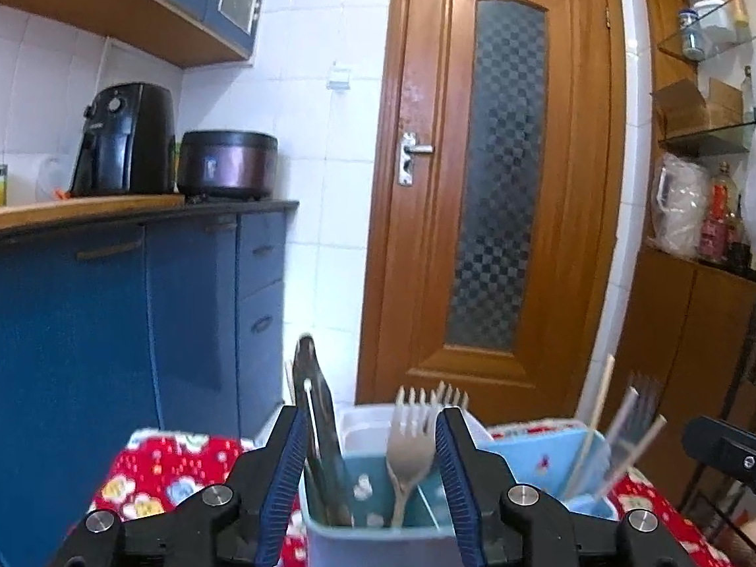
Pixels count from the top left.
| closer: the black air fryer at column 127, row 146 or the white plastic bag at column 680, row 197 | the black air fryer |
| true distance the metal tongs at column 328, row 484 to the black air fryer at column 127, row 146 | 34.1 inches |
